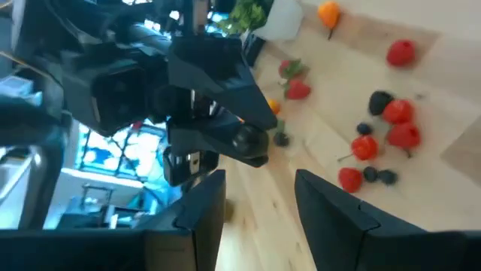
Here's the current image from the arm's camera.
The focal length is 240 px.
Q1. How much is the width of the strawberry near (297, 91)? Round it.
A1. 4 cm

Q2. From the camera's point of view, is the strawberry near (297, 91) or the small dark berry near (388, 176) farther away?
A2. the strawberry

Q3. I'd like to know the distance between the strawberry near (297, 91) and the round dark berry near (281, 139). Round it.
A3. 8 cm

